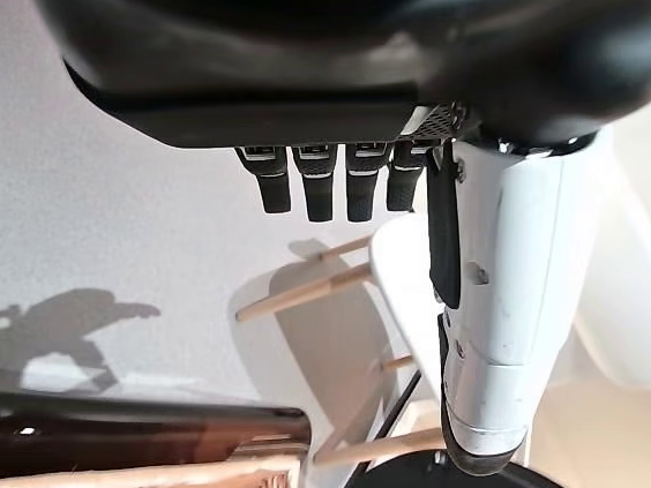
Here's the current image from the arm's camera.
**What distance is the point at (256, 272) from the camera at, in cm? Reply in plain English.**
From the lens, the point at (256, 272) is about 86.1 centimeters away.

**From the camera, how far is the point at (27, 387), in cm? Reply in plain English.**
Relative to the camera, the point at (27, 387) sits at a depth of 50.2 centimeters.

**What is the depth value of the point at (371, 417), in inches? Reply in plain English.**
The distance from the camera to the point at (371, 417) is 37.5 inches.

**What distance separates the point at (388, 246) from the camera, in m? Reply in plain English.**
Looking through the camera, the point at (388, 246) is about 0.529 meters away.

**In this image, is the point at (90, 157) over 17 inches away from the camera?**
Yes

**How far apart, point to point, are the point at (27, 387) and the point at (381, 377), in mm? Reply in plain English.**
Taking depth into account, the point at (27, 387) and the point at (381, 377) are 793 millimeters apart.

